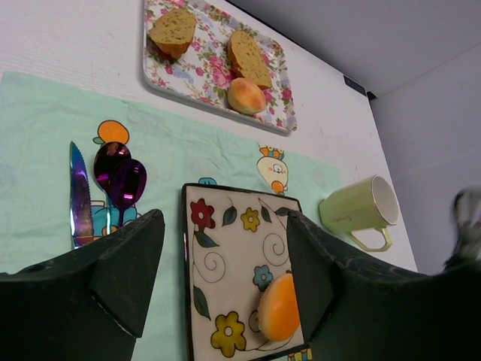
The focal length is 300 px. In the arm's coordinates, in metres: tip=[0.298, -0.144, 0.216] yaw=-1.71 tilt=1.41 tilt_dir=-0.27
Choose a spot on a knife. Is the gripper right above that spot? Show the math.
Knife: at (80, 210)
Spot straight below the gripper: (104, 273)
Gap right in the image ~ -0.036 m
Gap up in the image ~ 0.057 m
Image right, in the arm's axes = (cos(yaw), sin(yaw)) = (cos(-1.71), sin(-1.71)) = (-0.139, -0.990)
Image up, in the arm's axes = (-sin(yaw), cos(yaw)) = (0.990, -0.139)
Move = gap right * image right + gap up * image up = -0.036 * (-0.139, -0.990) + 0.057 * (0.990, -0.139) = (0.061, 0.028) m
Target = tip + move = (0.298, -0.144) + (0.061, 0.028) = (0.359, -0.116) m
Length of the move = sqrt(0.061**2 + 0.028**2) = 0.067 m
Lined up (within 0.02 m)? 0.067 >= 0.02, so no
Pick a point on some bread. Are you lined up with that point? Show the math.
Bread: at (173, 31)
Spot straight below the gripper: (104, 273)
Gap right in the image ~ 0.010 m
Gap up in the image ~ 0.322 m
Image right, in the arm's axes = (cos(yaw), sin(yaw)) = (cos(-1.71), sin(-1.71)) = (-0.139, -0.990)
Image up, in the arm's axes = (-sin(yaw), cos(yaw)) = (0.990, -0.139)
Move = gap right * image right + gap up * image up = 0.010 * (-0.139, -0.990) + 0.322 * (0.990, -0.139) = (0.317, -0.055) m
Target = tip + move = (0.298, -0.144) + (0.317, -0.055) = (0.615, -0.199) m
Length of the move = sqrt(0.317**2 + (-0.055)**2) = 0.322 m
Lined up (within 0.02 m)? 0.322 >= 0.02, so no
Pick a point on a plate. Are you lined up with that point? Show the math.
Plate: at (201, 75)
Spot straight below the gripper: (104, 273)
Gap right in the image ~ 0.076 m
Gap up in the image ~ 0.305 m
Image right, in the arm's axes = (cos(yaw), sin(yaw)) = (cos(-1.71), sin(-1.71)) = (-0.139, -0.990)
Image up, in the arm's axes = (-sin(yaw), cos(yaw)) = (0.990, -0.139)
Move = gap right * image right + gap up * image up = 0.076 * (-0.139, -0.990) + 0.305 * (0.990, -0.139) = (0.291, -0.118) m
Target = tip + move = (0.298, -0.144) + (0.291, -0.118) = (0.589, -0.262) m
Length of the move = sqrt(0.291**2 + (-0.118)**2) = 0.314 m
Lined up (within 0.02 m)? 0.314 >= 0.02, so no
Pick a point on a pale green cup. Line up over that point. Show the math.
Pale green cup: at (364, 204)
Spot straight below the gripper: (104, 273)
Gap right in the image ~ 0.328 m
Gap up in the image ~ 0.126 m
Image right, in the arm's axes = (cos(yaw), sin(yaw)) = (cos(-1.71), sin(-1.71)) = (-0.139, -0.990)
Image up, in the arm's axes = (-sin(yaw), cos(yaw)) = (0.990, -0.139)
Move = gap right * image right + gap up * image up = 0.328 * (-0.139, -0.990) + 0.126 * (0.990, -0.139) = (0.079, -0.342) m
Target = tip + move = (0.298, -0.144) + (0.079, -0.342) = (0.377, -0.486) m
Length of the move = sqrt(0.079**2 + (-0.342)**2) = 0.351 m
Lined up to begin with (within 0.02 m)? 0.351 >= 0.02, so no
